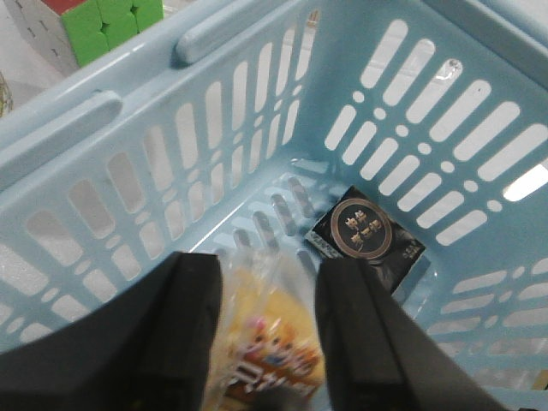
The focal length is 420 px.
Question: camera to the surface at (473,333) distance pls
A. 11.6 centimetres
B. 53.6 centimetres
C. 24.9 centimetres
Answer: C.

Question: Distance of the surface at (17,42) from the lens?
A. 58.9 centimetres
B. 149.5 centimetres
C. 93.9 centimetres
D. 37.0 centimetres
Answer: D.

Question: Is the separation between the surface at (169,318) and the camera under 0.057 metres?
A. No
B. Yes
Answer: A.

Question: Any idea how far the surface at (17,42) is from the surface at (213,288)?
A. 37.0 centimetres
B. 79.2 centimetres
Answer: A.

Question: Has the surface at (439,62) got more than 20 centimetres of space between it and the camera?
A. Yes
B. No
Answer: A.

